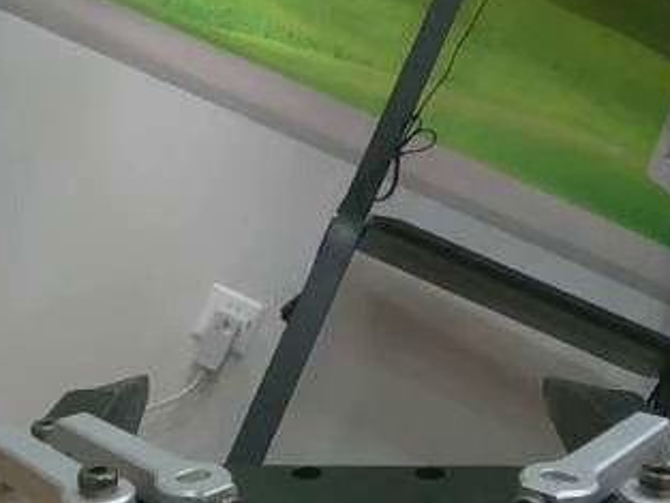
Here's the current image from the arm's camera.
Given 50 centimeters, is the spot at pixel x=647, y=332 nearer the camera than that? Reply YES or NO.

NO

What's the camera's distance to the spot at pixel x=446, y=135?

The depth is 132 centimeters.

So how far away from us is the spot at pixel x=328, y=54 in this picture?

Depth: 131 centimeters.

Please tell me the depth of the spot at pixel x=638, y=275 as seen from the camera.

Depth: 133 centimeters.

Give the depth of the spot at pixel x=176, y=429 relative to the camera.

Looks like 125 centimeters.

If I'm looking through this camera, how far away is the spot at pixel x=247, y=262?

128 centimeters.

